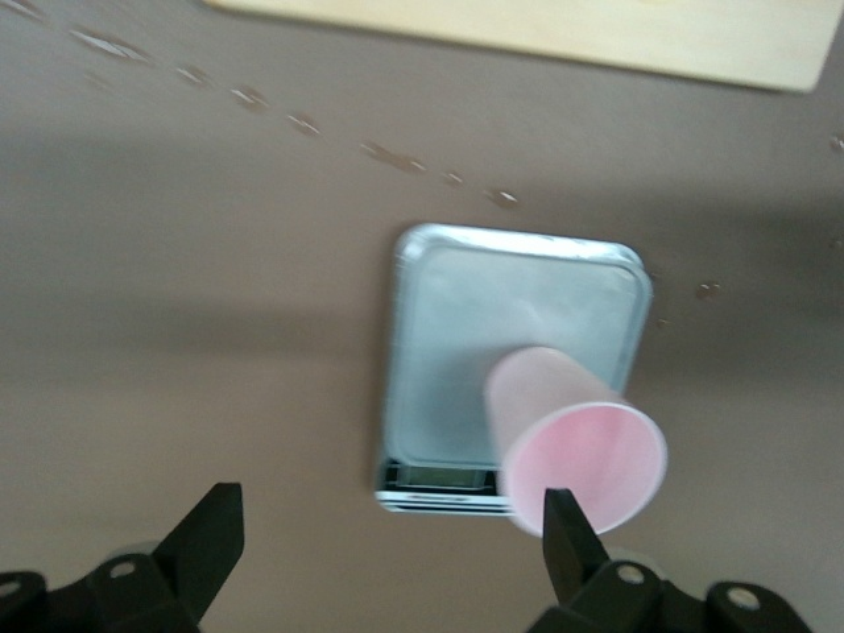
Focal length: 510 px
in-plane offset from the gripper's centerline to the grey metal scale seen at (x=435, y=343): right: 0.016 m; up: 0.038 m
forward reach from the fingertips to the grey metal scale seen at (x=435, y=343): 0.135 m
